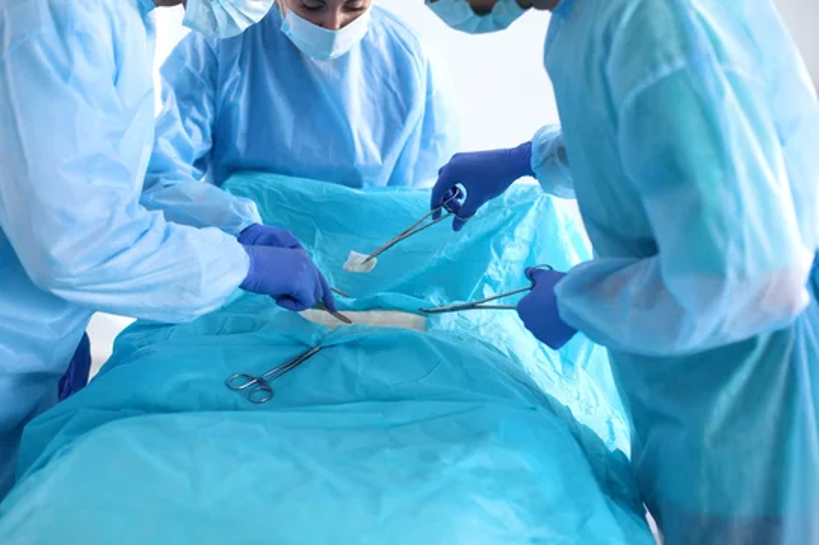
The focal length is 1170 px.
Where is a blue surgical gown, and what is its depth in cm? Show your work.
Position in the image: (302, 109)
Endpoints: (160, 115), (451, 109)
Size in the image = √((451 − 160)² + (115 − 109)²) = 291 px
Actual size ≈ 47.2 cm
Distance = focal length × actual size ÷ size in the image = 1170 × 47.2 ÷ 291 = 189.8 cm
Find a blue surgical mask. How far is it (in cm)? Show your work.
Position in the image: (325, 36)
Endpoints: (281, 30), (364, 35)
Size in the image = √((364 − 281)² + (35 − 30)²) = 83 px
Actual size ≈ 12.7 cm
Distance = focal length × actual size ÷ size in the image = 1170 × 12.7 ÷ 83 = 179.0 cm
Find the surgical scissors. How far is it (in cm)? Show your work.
Position in the image: (490, 299)
Endpoints: (423, 313), (553, 269)
Size in the image = √((553 − 423)² + (313 − 269)²) = 137 px
Actual size ≈ 18.1 cm
Distance = focal length × actual size ÷ size in the image = 1170 × 18.1 ÷ 137 = 154.6 cm
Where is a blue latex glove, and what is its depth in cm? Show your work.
Position in the image: (481, 178)
Endpoints: (432, 206), (531, 150)
Size in the image = √((531 − 432)² + (206 − 150)²) = 114 px
Actual size ≈ 16.4 cm
Distance = focal length × actual size ÷ size in the image = 1170 × 16.4 ÷ 114 = 168.3 cm
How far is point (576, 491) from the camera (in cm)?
127.5
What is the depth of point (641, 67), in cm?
114.8
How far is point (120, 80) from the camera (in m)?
1.365
